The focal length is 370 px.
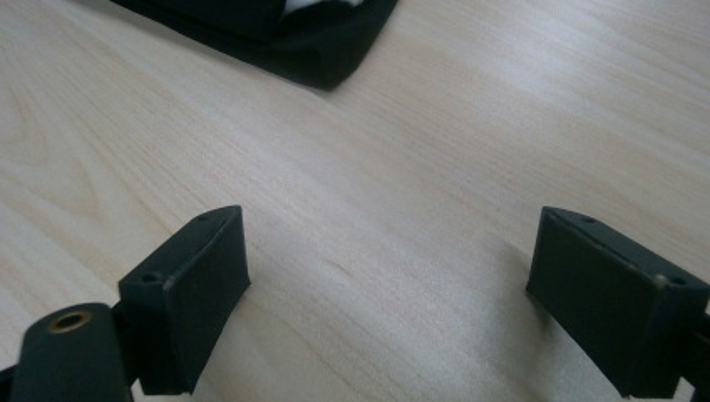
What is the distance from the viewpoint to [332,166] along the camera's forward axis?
125 mm

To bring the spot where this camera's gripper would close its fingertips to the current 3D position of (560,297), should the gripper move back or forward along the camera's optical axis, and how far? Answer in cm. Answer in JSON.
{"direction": "back", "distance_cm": 3.3}

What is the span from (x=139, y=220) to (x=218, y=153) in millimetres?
33

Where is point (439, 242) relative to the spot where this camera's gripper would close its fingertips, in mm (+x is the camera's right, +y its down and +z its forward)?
(17, 6, 0)

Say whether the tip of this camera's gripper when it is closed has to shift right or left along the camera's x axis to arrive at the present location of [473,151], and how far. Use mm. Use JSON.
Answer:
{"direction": "right", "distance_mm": 33}

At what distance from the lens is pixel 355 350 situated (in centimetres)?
9.8

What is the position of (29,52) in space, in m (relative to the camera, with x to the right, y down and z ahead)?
(-0.136, -0.062, 0.151)

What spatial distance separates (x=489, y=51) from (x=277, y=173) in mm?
102

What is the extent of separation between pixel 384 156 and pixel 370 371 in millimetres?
68

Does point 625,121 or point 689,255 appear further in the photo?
point 625,121

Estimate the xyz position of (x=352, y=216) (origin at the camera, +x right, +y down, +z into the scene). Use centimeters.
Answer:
(-0.1, 0.5, 11.6)

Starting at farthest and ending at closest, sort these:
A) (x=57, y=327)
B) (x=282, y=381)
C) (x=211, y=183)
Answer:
1. (x=211, y=183)
2. (x=282, y=381)
3. (x=57, y=327)

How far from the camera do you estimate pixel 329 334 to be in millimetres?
100

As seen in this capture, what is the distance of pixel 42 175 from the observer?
124 mm

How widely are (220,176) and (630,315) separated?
0.376ft

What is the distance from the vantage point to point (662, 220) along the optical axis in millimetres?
116

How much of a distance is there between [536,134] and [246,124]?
0.105m

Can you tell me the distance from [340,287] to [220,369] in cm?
3.9

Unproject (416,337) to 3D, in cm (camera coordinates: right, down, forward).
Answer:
(1.7, 3.8, 10.0)

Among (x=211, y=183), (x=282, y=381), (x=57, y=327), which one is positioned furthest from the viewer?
(x=211, y=183)

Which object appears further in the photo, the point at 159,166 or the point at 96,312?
the point at 159,166

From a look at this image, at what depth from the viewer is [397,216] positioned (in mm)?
116

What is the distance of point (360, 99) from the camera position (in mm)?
138

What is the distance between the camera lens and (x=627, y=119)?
0.135m

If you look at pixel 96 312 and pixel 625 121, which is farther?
pixel 625 121

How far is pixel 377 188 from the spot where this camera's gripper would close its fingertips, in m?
0.014

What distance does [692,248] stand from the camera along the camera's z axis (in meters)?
0.112
